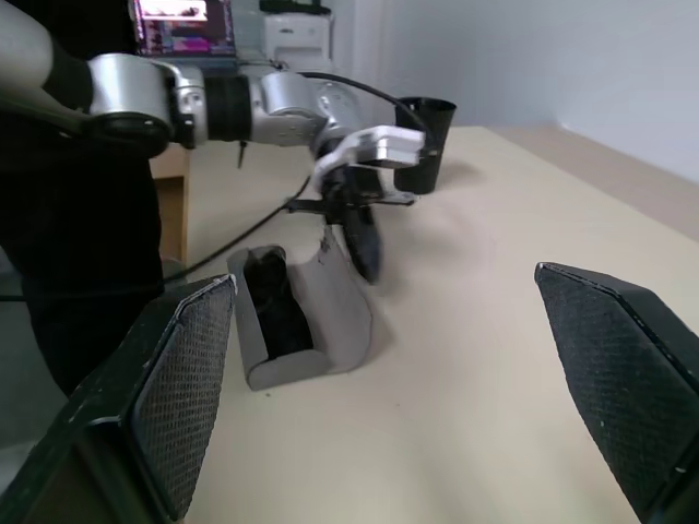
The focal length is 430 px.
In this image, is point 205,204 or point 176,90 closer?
point 176,90

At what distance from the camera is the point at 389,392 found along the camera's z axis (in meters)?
0.31

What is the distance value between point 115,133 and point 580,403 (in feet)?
1.20

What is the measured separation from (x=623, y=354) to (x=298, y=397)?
0.844 ft

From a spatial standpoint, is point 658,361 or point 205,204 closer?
point 658,361

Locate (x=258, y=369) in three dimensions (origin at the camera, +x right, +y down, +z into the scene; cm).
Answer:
(-5.9, 7.6, 29.8)

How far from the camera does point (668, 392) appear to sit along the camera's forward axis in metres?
0.06

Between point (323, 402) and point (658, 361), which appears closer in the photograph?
point (658, 361)

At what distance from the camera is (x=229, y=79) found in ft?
1.27

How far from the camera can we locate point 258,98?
390mm

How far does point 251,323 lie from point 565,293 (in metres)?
0.27

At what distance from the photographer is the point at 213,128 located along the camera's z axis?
1.260 feet

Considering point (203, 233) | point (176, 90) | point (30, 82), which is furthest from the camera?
point (203, 233)

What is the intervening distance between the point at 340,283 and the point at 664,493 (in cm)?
35.0

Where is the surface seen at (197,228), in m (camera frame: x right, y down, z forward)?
(-0.171, -0.037, 0.502)

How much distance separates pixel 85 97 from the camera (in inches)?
12.77

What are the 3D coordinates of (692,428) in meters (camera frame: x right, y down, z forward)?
(0.047, 0.023, 0.057)

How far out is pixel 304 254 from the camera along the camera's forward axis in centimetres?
44.9

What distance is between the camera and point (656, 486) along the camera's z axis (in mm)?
63

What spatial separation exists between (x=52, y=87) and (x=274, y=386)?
26.4 cm

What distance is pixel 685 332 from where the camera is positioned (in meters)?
0.07

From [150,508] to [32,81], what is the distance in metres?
0.33

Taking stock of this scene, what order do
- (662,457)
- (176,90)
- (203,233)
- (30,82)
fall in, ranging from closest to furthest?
(662,457), (30,82), (176,90), (203,233)
